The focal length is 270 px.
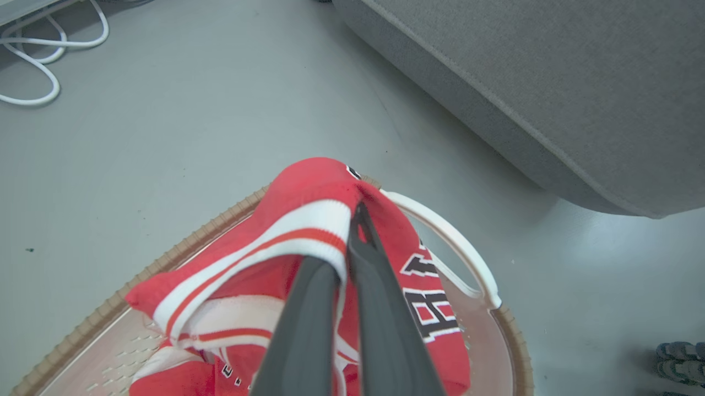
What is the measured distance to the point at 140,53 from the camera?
0.407 meters

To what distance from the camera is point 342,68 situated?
0.461 m

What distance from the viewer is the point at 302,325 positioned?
5.3 centimetres

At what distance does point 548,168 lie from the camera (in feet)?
1.055

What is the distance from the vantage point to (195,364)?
21.5 centimetres

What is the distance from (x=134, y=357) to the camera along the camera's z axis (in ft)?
0.642

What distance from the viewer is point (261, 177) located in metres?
0.362

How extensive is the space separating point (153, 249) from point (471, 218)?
1.351 ft

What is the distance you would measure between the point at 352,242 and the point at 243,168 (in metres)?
0.324

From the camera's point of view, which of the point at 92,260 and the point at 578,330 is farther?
the point at 578,330

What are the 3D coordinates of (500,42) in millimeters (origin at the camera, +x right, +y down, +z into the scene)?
(149, -148, 265)

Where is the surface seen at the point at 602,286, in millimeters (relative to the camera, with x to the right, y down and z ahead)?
(368, 143, 380)

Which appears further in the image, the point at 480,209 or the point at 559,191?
the point at 480,209

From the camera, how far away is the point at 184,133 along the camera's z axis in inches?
14.49

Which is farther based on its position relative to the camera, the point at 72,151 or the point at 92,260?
the point at 72,151

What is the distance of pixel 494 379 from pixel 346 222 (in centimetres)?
19.4

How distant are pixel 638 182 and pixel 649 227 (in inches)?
11.70

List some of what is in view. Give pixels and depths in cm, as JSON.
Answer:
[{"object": "seat", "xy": [551, 82], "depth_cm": 25.5}]
